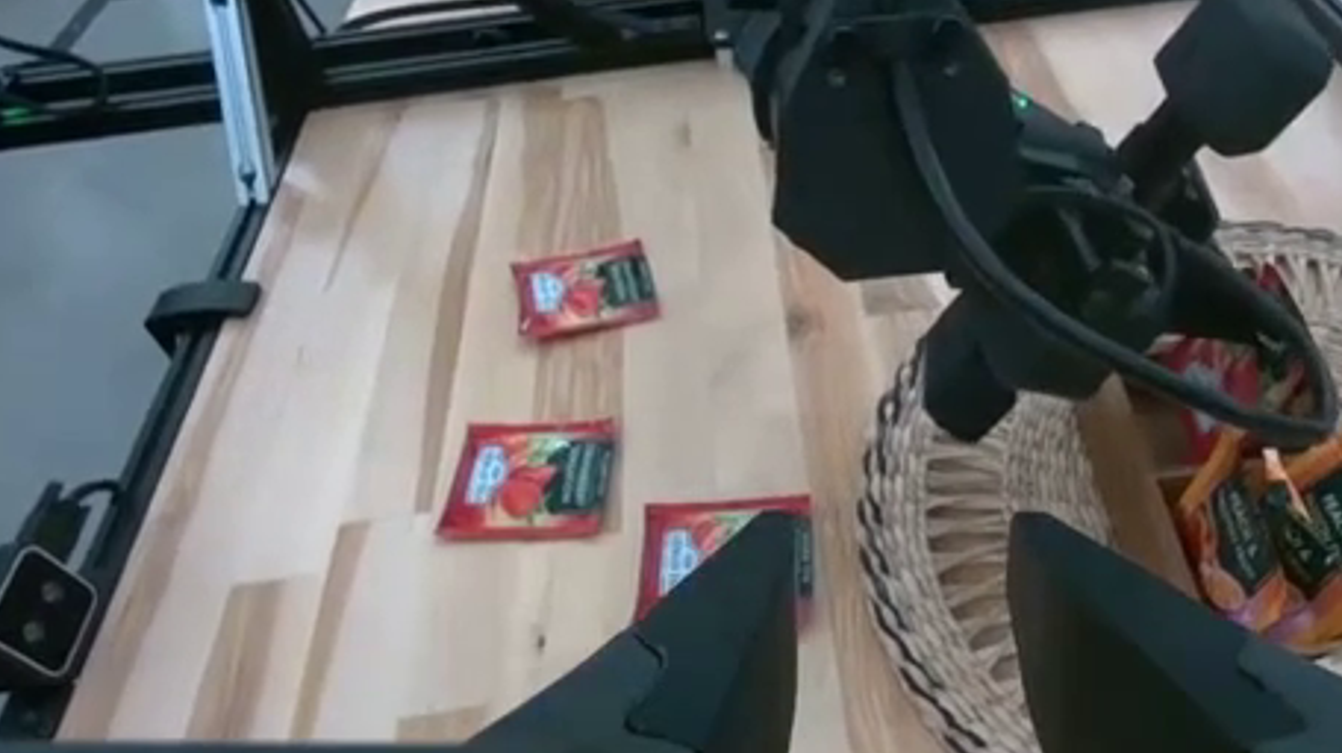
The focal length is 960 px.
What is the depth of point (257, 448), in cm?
48.0
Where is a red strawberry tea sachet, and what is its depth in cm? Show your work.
Location: (584, 289)
Endpoints: (520, 303), (650, 279)
Span in the image = √((650 - 520)² + (303 - 279)²) = 132 px
True span ≈ 7.3 cm
Depth = focal length × true span / span in the image = 960 × 7.3 / 132 = 53.1 cm
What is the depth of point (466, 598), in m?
0.414
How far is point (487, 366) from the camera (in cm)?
50.7
